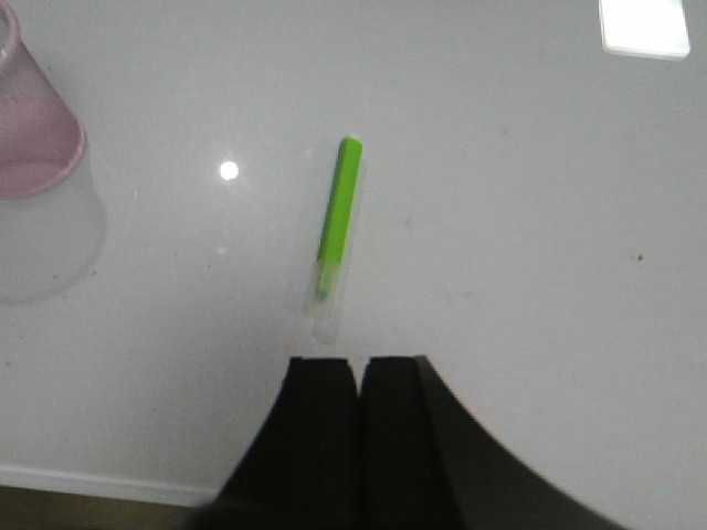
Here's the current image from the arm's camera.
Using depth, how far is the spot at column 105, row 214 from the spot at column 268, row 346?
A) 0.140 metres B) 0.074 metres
A

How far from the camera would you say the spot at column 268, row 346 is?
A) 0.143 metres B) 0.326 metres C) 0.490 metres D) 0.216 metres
B

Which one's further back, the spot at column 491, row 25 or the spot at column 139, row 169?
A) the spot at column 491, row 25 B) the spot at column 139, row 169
A

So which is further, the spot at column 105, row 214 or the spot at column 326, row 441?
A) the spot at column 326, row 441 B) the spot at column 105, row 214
B

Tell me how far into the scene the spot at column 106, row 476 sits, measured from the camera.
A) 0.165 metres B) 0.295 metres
B

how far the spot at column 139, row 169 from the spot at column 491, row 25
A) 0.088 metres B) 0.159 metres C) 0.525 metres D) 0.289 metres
D

